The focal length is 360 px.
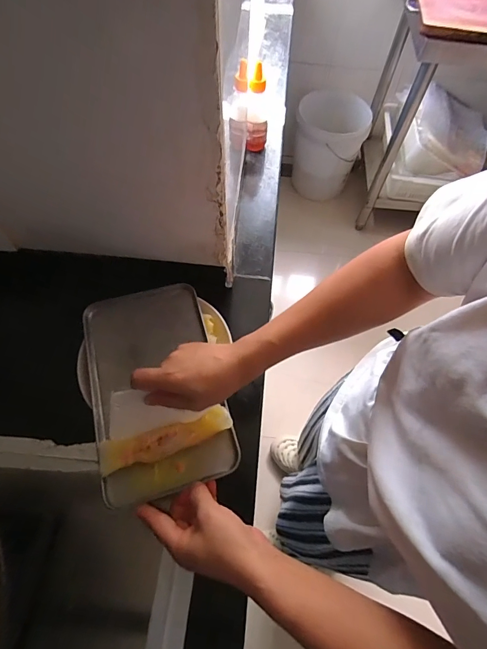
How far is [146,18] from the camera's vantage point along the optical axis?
254 mm

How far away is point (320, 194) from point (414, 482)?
1.619m

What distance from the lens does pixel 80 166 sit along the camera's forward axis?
389mm

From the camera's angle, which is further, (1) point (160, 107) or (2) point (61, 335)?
(2) point (61, 335)

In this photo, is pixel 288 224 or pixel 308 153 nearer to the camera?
pixel 308 153

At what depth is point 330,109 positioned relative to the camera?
1.570 metres

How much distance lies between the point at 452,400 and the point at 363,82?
1.682 metres

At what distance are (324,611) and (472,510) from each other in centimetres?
16.3

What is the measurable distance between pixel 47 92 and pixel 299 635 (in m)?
0.507

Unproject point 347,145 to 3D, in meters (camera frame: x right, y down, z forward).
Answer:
(0.451, -0.775, 1.516)

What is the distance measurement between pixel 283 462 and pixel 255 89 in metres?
0.999

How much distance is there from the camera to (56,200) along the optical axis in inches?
16.93

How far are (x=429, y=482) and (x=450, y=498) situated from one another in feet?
0.092

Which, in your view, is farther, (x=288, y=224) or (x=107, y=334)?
(x=288, y=224)

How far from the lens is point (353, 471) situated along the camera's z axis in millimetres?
415

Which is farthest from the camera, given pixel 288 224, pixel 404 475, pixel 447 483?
pixel 288 224

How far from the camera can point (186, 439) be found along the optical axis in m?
0.412

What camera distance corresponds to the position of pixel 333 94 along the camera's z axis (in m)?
1.535

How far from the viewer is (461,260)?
0.901 ft

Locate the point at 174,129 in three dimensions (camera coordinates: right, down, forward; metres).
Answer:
(-0.063, -0.183, 0.337)

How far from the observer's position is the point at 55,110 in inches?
13.20

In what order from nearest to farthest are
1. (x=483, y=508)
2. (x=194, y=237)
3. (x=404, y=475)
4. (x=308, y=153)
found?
(x=483, y=508) → (x=404, y=475) → (x=194, y=237) → (x=308, y=153)

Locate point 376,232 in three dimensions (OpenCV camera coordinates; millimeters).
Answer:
(634, -440, 1670)
